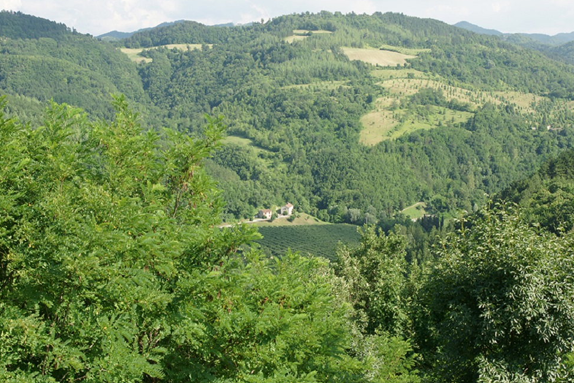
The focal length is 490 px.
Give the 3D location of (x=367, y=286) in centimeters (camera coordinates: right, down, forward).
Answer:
(588, 694, 3552)

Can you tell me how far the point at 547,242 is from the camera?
48.2 ft

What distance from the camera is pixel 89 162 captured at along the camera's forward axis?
12972 mm

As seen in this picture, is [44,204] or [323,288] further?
[323,288]

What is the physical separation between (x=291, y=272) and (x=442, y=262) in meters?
6.85

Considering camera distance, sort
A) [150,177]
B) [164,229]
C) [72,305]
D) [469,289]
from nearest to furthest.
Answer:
[72,305], [164,229], [150,177], [469,289]

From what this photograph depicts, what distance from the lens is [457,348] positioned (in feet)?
51.2

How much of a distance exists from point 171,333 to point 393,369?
14851 millimetres

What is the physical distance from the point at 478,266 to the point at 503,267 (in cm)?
106

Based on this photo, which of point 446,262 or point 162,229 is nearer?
point 162,229

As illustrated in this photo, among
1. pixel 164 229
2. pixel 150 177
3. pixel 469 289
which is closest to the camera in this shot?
pixel 164 229

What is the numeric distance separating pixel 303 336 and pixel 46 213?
6047mm

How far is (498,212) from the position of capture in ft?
52.8

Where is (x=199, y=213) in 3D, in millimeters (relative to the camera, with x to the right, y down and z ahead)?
(-2184, 555, 12187)

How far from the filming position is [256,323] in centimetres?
966

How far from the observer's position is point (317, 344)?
11.0 metres

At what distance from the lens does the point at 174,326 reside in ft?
32.6

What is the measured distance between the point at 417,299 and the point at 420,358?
7488 mm

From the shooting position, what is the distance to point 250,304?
10690 mm

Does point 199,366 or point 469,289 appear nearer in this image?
point 199,366

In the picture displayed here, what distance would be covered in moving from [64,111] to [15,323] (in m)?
6.50

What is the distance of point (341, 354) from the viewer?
41.6 feet

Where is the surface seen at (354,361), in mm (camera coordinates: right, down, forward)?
(1730, 4374, 12579)
